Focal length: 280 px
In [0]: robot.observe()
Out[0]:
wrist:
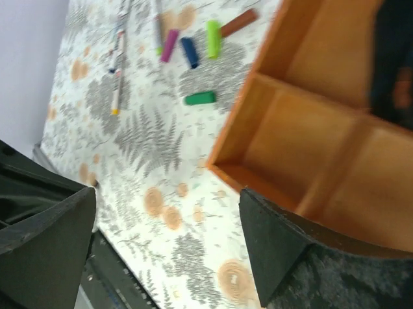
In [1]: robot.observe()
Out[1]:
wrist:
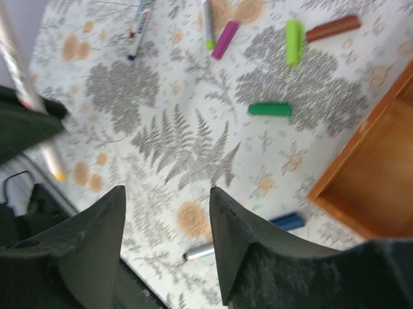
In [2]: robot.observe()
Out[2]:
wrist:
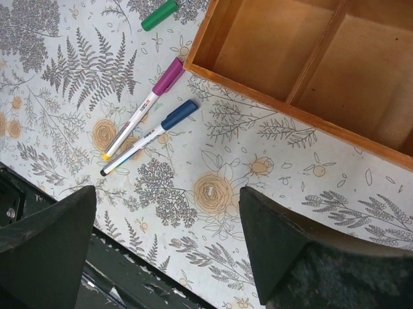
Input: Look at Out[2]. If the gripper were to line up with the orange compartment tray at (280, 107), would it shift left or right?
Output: Right!
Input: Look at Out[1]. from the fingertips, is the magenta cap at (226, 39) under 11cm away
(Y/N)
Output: N.
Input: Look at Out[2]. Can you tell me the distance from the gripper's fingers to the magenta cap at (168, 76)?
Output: About 16.7cm straight-line.
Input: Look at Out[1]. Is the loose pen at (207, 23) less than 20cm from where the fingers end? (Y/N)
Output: N.
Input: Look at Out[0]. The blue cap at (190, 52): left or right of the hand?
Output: I'd say right.
